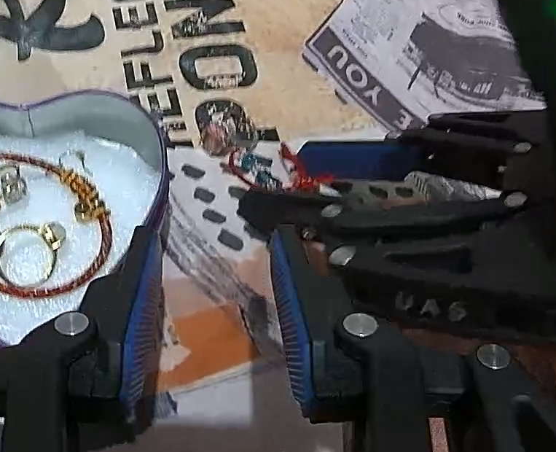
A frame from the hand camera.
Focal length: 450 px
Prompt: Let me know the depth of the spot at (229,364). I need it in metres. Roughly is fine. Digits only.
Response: 0.15

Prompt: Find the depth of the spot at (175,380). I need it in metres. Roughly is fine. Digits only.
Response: 0.14

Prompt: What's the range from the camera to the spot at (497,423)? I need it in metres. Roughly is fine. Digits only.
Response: 0.06

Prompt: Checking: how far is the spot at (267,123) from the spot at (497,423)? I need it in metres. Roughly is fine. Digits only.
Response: 0.19

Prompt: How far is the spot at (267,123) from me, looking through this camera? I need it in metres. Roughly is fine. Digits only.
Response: 0.22

